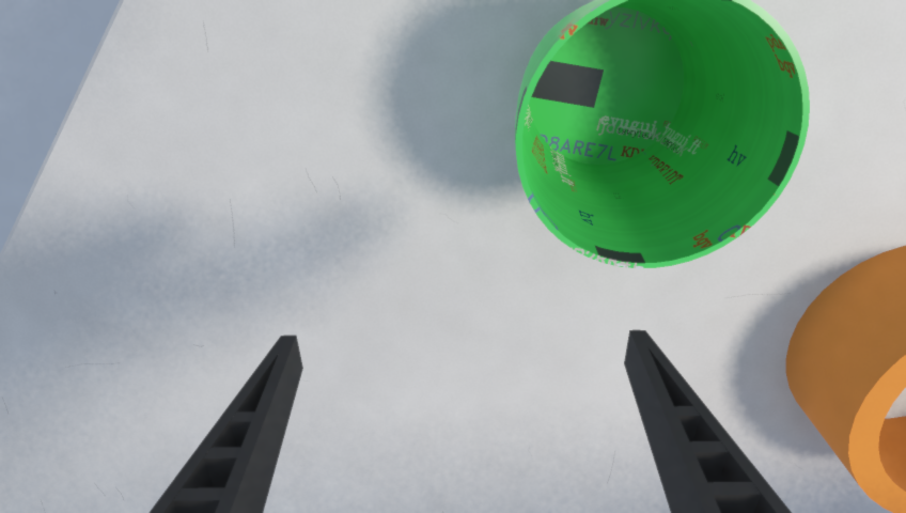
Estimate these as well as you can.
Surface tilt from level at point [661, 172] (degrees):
83
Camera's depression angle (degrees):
65
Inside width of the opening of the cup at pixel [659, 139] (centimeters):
6.6
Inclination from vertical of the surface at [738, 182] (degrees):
4
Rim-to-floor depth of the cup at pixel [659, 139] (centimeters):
6.7
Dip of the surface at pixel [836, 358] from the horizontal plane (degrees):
90
